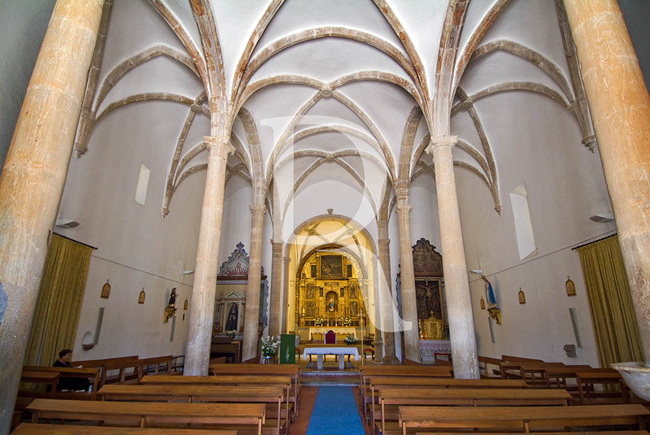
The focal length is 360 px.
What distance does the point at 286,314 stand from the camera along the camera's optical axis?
2066cm

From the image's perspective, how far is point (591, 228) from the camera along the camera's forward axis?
9258mm

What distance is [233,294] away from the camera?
17.8 meters

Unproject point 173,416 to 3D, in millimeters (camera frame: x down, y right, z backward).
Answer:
(2008, -1520, -3646)

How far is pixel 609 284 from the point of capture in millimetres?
8570

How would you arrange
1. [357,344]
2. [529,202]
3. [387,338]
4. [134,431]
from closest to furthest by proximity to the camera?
1. [134,431]
2. [529,202]
3. [387,338]
4. [357,344]

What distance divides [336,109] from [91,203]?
8.61 m

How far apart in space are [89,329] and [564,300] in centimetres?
1334

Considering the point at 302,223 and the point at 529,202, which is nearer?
the point at 529,202

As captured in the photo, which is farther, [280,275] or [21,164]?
[280,275]

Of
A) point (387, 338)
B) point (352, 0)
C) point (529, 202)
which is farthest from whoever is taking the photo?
point (387, 338)

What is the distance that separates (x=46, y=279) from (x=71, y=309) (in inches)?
48.2

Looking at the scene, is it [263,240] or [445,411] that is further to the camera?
[263,240]

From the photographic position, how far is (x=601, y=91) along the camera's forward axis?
3.66 metres

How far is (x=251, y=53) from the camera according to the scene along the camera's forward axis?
9.67 m

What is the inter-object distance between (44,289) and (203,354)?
4259 millimetres

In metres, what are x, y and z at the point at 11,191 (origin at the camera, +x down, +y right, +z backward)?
(-0.23, -2.75, -3.18)

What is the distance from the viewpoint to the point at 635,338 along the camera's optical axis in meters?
7.82

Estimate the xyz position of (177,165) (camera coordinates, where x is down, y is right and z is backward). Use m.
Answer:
(-2.02, -5.79, -14.21)

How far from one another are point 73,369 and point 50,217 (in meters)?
4.14

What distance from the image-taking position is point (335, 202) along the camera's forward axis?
765 inches

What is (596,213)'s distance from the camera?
8.97 metres

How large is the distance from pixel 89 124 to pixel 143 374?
7.67 metres
